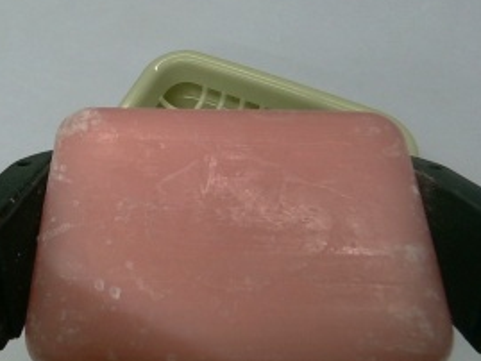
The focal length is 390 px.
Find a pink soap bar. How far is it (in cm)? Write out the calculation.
Location: (236, 256)
Endpoints: (40, 240), (430, 240)
Span in pixels = 430 − 40 = 390 px
True span ≈ 7.1 cm
Depth = focal length × true span ÷ span in pixels = 390 × 7.1 ÷ 390 = 7.1 cm
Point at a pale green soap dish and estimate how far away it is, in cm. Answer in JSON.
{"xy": [190, 79], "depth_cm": 18.7}
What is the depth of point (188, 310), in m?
0.063
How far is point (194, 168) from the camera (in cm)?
7.4
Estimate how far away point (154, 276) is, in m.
0.066
